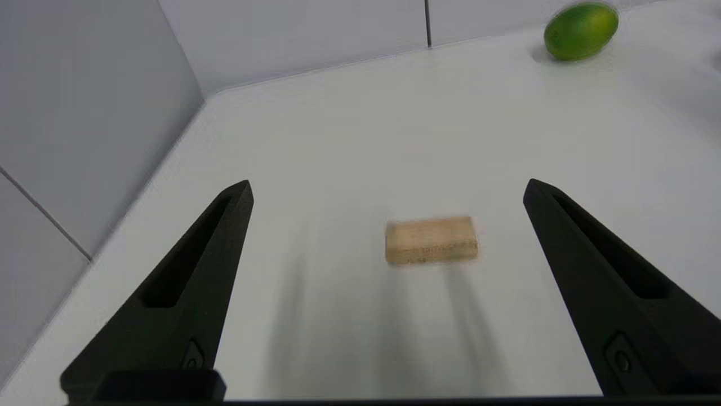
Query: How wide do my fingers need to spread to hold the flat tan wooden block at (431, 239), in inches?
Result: It measures about 1.3 in.
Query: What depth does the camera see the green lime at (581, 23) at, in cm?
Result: It's roughly 41.8 cm from the lens.
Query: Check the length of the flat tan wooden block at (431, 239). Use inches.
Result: Probably 2.4 in.
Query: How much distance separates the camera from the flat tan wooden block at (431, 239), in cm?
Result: It's roughly 24.7 cm from the lens.
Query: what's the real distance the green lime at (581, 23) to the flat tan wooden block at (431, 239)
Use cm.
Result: Best guess: 35.8 cm.
